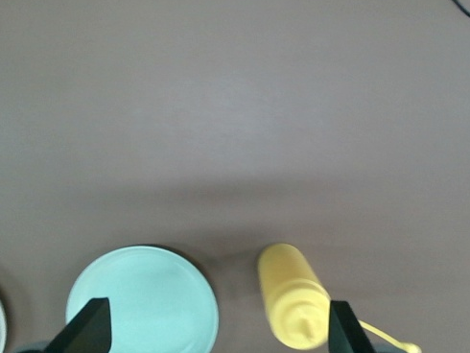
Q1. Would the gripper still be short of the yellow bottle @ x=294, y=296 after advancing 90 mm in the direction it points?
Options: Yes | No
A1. Yes

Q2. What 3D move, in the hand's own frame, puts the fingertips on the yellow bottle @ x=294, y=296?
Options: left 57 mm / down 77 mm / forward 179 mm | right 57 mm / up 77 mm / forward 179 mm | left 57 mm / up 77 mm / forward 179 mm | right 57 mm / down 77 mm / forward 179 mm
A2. right 57 mm / down 77 mm / forward 179 mm

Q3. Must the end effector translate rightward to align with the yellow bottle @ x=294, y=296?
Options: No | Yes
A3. Yes

